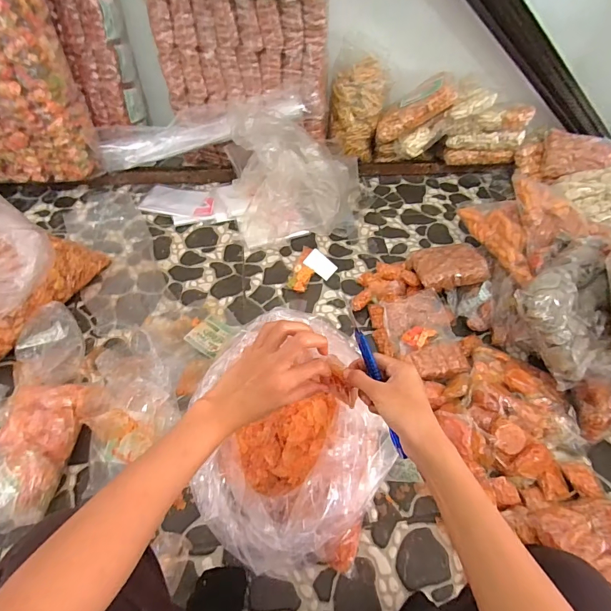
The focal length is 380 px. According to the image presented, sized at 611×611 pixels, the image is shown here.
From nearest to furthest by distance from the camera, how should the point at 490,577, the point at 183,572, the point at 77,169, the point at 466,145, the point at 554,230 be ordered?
1. the point at 490,577
2. the point at 183,572
3. the point at 554,230
4. the point at 77,169
5. the point at 466,145

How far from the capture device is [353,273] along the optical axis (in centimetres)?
98.5

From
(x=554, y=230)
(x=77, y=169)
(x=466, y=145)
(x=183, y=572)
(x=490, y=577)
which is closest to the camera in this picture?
(x=490, y=577)

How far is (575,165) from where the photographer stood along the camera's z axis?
1.10 metres

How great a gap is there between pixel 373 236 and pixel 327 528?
754 mm

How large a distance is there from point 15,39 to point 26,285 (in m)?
0.53

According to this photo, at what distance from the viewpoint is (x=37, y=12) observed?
2.742 feet

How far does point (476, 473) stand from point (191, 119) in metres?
1.11

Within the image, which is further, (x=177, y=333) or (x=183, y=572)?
(x=177, y=333)

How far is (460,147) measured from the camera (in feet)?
3.75

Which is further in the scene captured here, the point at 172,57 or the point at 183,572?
the point at 172,57

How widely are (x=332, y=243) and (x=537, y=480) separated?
2.264ft

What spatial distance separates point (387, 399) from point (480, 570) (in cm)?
14.4

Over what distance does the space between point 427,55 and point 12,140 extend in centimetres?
109.9

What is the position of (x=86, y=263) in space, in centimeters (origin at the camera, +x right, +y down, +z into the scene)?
(-52.1, -9.9, 91.2)

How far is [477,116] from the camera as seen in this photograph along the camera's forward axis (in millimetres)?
1074

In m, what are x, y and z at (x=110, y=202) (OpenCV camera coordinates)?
(-0.532, -0.281, 1.048)

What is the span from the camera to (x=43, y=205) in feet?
3.50

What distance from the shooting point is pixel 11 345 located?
30.71 inches

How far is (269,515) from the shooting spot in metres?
0.55

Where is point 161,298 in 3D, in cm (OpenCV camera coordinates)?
(-34.3, -1.7, 91.3)

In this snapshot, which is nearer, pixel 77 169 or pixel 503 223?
pixel 503 223

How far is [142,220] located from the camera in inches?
39.75
